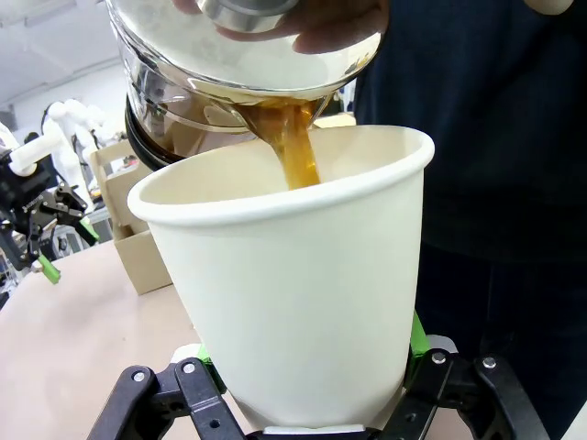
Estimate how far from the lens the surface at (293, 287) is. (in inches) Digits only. 2.7
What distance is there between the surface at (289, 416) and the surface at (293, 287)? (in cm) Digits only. 5.2
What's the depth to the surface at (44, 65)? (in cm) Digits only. 346.5
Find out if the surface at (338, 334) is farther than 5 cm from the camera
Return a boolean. True
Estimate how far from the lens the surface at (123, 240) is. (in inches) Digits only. 17.0
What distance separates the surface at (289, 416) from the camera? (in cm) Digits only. 9.1
